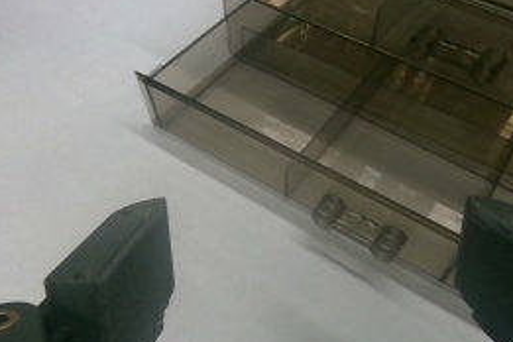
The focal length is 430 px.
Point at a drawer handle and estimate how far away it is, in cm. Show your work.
Location: (382, 238)
Edge pixels: (316, 205), (399, 249)
Span in the image = sqrt((399 - 316)^2 + (249 - 205)^2) = 94 px
Real span: about 3.4 cm
Depth = focal length * real span / span in the image = 430 * 3.4 / 94 = 15.6 cm
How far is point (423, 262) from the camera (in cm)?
15.6
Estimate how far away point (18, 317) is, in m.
0.06
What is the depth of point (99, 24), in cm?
25.2
